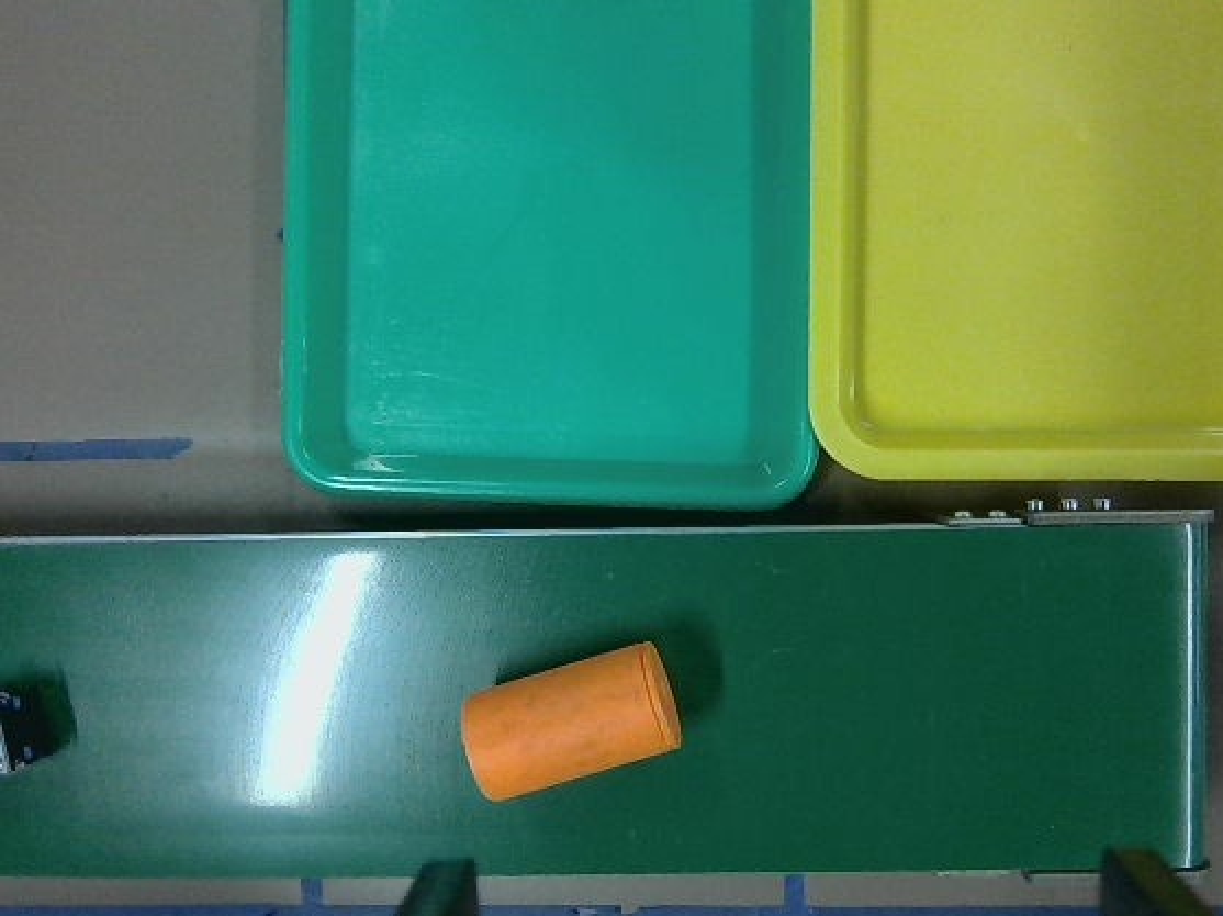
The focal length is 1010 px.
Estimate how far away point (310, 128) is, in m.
0.48
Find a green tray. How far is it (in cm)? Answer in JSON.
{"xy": [550, 233], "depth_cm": 49.7}
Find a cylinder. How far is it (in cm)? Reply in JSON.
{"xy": [602, 712], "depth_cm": 42.1}
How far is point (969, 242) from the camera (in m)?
0.49
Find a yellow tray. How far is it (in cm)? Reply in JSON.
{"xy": [1101, 200], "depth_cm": 49.3}
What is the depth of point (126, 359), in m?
0.51
